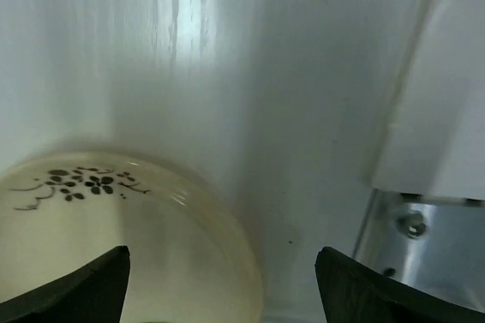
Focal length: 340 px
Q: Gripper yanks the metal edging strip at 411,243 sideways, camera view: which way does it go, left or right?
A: left
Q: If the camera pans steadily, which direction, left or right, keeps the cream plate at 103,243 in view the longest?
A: left
